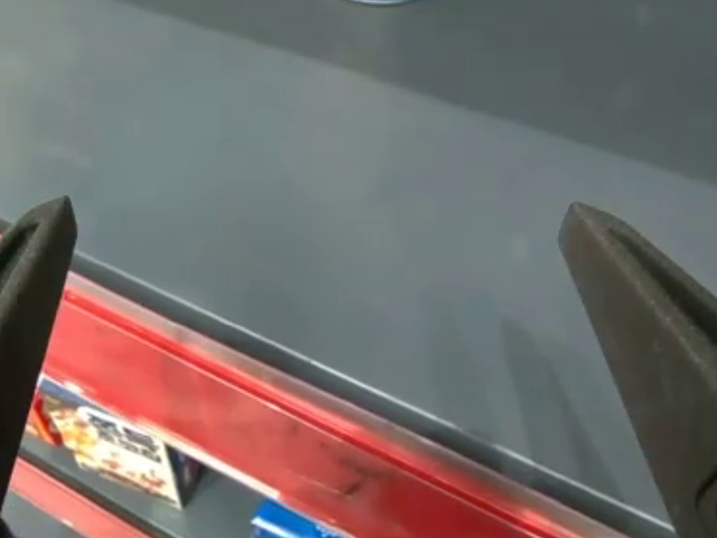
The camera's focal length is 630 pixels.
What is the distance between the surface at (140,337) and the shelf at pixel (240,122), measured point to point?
0.107m

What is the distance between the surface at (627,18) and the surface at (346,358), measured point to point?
0.243m

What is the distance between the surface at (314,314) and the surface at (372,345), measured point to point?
0.022m

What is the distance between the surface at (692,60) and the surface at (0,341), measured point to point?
0.330m

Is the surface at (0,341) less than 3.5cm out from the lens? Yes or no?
no

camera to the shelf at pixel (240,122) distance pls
0.265m

